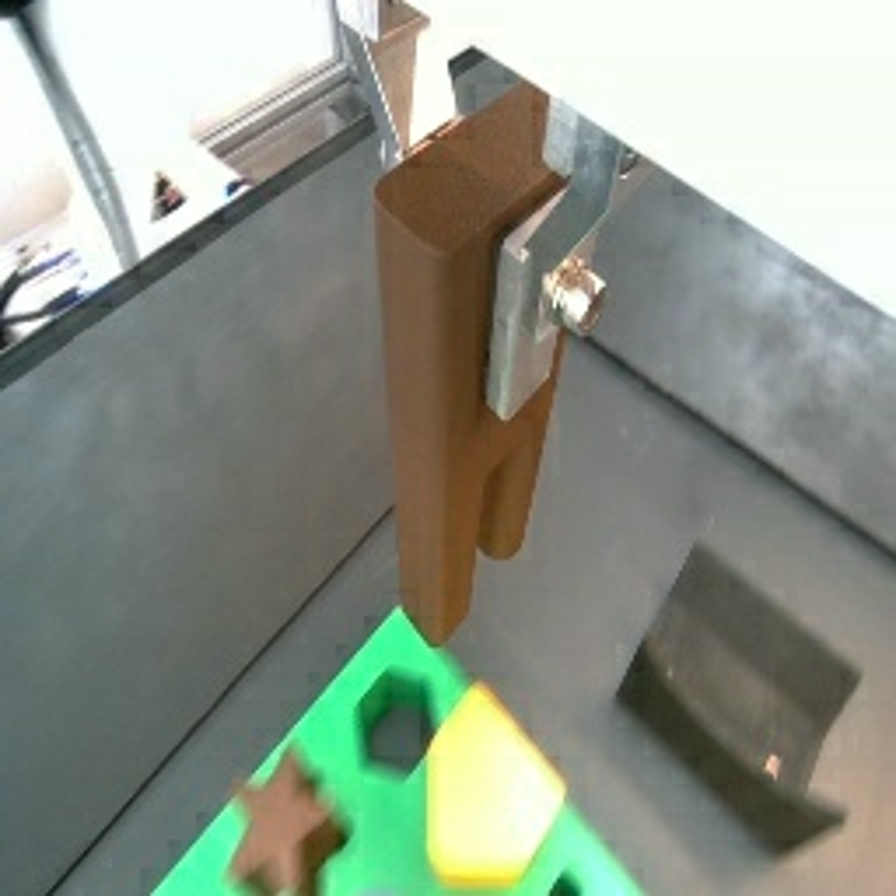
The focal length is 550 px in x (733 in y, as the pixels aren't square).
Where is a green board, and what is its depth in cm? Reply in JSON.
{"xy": [379, 810], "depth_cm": 31.7}
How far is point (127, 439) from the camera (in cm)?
36.4
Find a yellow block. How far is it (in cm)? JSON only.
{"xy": [491, 799], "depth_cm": 27.1}
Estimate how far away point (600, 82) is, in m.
0.079
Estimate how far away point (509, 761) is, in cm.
28.0
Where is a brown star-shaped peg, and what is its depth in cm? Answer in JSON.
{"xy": [288, 838], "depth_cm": 26.5}
